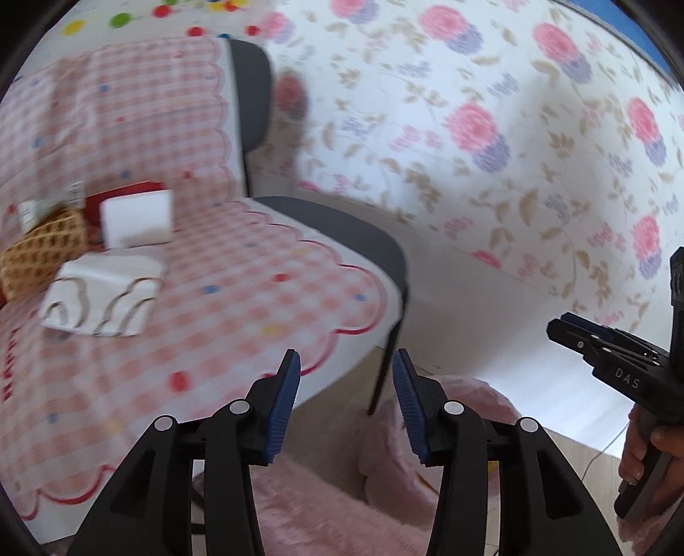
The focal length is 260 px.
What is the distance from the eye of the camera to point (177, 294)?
0.708 feet

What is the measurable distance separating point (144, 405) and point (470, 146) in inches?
24.88

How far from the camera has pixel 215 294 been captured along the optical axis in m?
0.228

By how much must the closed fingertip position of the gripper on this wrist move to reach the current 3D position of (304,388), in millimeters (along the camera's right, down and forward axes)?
(-31, 41, 65)

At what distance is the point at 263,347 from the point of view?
19.4 cm

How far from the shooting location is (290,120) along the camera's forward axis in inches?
24.11

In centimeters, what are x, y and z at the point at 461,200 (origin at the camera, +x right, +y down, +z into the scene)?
(25.5, -19.7, 51.0)

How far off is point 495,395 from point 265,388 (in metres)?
0.485

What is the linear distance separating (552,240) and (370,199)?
44.5cm

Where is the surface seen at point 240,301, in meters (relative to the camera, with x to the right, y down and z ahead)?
(-0.095, 0.010, 0.228)

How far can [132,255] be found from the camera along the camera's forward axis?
21.8 cm

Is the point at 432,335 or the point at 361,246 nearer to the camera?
the point at 361,246

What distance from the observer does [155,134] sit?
0.280 m

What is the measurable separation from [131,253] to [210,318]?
140mm

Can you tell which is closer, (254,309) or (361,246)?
(254,309)

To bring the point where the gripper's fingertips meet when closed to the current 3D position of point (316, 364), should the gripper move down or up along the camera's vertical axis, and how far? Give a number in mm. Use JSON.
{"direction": "down", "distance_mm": 24}

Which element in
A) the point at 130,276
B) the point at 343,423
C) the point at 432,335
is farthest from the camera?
the point at 432,335

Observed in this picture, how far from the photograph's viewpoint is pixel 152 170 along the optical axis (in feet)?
1.014

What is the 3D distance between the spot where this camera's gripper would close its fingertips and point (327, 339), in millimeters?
93

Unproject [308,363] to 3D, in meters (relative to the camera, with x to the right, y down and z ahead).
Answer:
(-0.028, 0.058, 0.204)

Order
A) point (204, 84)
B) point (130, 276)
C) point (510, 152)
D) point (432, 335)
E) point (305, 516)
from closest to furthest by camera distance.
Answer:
point (305, 516)
point (130, 276)
point (204, 84)
point (510, 152)
point (432, 335)

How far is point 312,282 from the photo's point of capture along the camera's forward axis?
10.58 inches

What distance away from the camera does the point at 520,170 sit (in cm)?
41.0

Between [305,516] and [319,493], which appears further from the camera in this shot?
[319,493]

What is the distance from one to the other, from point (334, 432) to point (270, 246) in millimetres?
493

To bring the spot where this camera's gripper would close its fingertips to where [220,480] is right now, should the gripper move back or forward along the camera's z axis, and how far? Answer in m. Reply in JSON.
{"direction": "back", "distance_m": 0.085}

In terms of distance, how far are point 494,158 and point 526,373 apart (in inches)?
22.76
